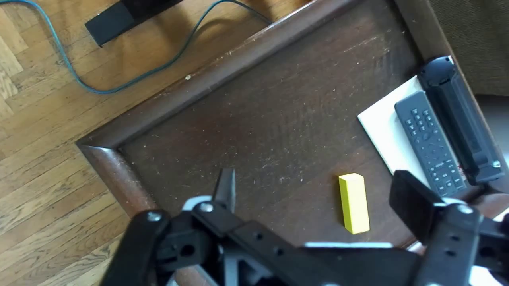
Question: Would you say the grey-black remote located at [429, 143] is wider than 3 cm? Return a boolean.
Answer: true

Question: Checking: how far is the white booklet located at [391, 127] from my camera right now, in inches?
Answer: 17.4

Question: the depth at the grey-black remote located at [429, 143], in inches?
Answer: 16.8

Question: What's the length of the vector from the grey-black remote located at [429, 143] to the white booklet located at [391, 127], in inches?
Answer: 2.2

